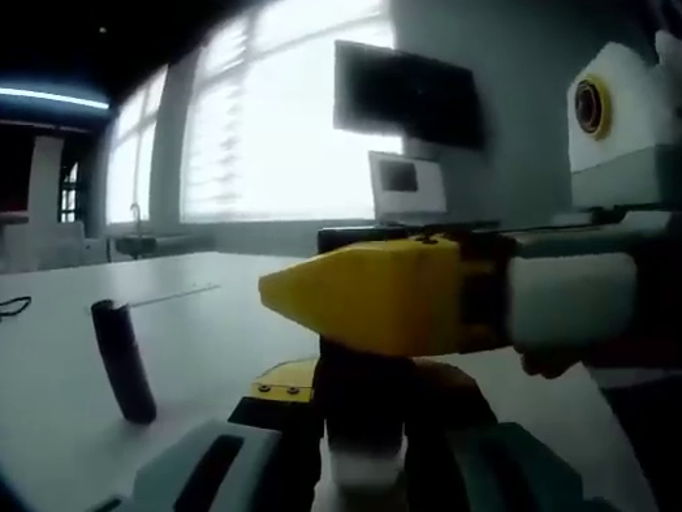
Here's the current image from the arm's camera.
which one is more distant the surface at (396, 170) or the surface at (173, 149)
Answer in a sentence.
Of the surface at (396, 170) and the surface at (173, 149), the one sitting further away is the surface at (173, 149).

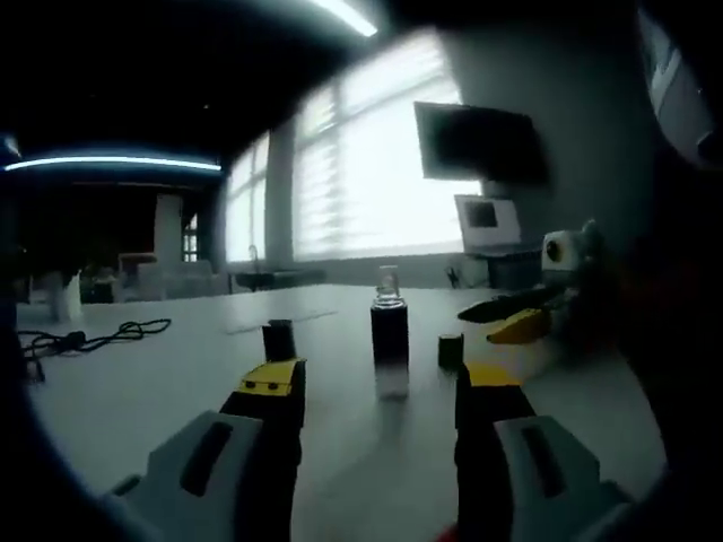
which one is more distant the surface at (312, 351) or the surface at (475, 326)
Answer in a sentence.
Of the surface at (312, 351) and the surface at (475, 326), the one sitting further away is the surface at (475, 326).

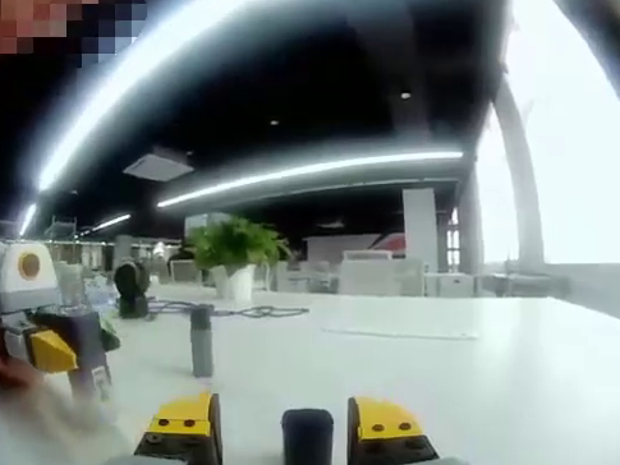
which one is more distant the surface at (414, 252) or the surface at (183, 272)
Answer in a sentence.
Of the surface at (414, 252) and the surface at (183, 272), the one sitting further away is the surface at (414, 252).

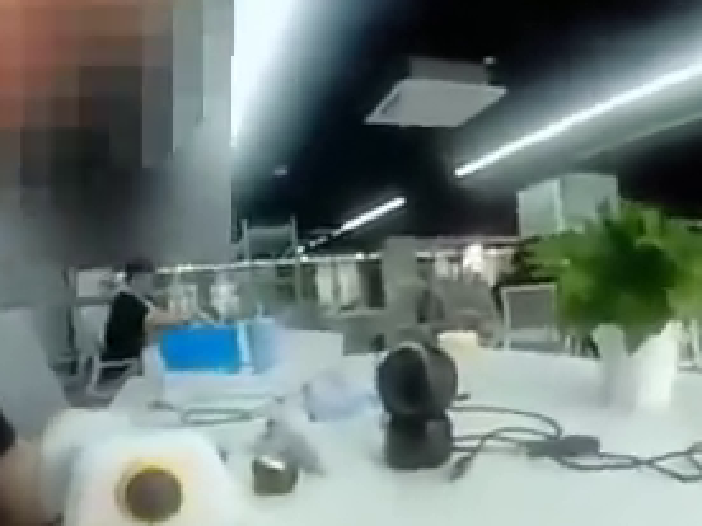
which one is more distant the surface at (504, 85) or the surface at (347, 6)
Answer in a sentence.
Of the surface at (504, 85) and the surface at (347, 6), the one sitting further away is the surface at (504, 85).

